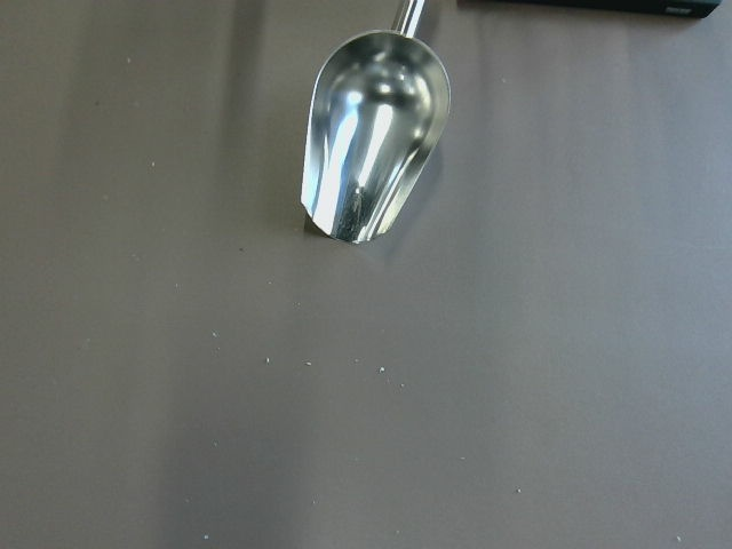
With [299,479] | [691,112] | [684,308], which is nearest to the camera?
[299,479]

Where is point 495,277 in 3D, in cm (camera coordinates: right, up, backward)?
(9.4, -0.3, -38.1)

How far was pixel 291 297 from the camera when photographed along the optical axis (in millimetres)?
375

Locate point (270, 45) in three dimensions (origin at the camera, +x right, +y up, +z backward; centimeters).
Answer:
(-7.5, 17.9, -41.6)

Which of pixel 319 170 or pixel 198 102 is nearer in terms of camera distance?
pixel 319 170

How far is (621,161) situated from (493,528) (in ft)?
0.924

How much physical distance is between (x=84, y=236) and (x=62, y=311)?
56mm

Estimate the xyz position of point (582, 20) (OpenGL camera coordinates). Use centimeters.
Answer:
(17.5, 20.5, -42.6)

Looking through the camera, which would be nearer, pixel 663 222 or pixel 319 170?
pixel 319 170

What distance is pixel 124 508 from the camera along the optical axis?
1.126 ft

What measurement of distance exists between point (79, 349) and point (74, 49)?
23.4cm

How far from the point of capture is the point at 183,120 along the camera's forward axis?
0.401 meters

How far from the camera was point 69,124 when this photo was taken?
39.8 centimetres

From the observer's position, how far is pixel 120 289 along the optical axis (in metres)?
0.373

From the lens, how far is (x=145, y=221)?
0.384m

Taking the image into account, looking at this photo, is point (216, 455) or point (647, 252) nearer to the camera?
point (216, 455)

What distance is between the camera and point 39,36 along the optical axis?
41.3 cm

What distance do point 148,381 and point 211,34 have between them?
10.61 inches

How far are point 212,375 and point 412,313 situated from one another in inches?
5.71

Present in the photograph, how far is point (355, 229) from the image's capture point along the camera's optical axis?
0.379 metres

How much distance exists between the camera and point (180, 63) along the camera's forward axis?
41.1cm

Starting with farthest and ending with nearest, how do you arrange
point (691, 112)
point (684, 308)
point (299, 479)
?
point (691, 112) → point (684, 308) → point (299, 479)

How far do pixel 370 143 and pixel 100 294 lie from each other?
0.218m
